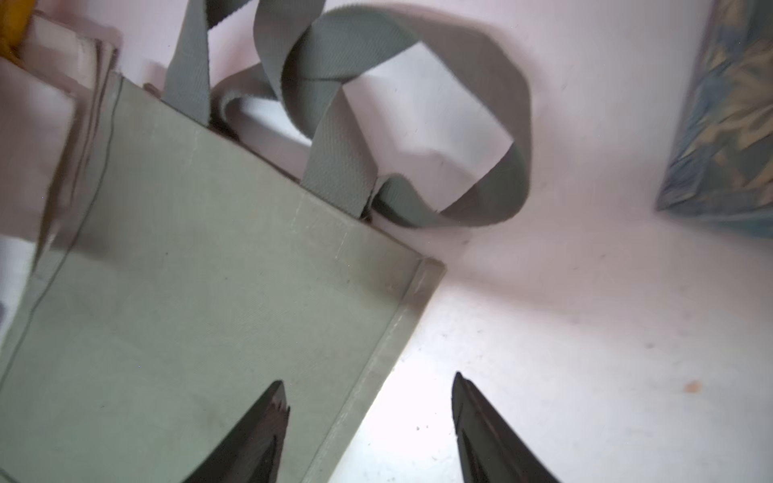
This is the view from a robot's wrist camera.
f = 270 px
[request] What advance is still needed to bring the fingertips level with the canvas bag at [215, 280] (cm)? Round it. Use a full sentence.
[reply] The remaining forward travel before the fingers are even with the canvas bag at [215, 280] is 9 cm.
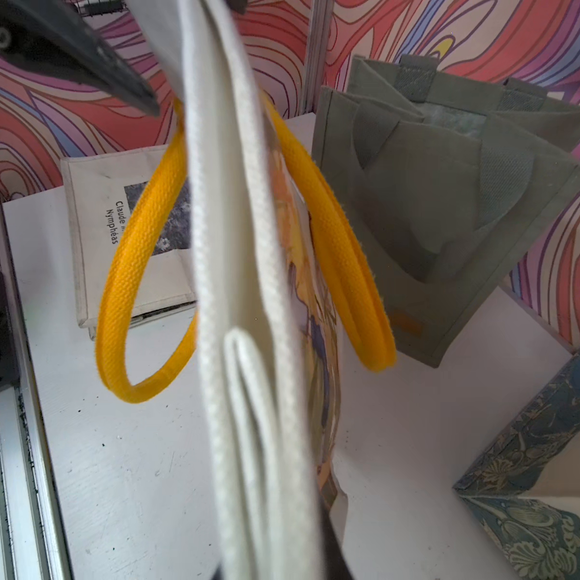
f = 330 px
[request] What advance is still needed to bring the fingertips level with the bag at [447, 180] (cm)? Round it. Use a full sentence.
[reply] The remaining forward travel before the fingers are even with the bag at [447, 180] is 28 cm.
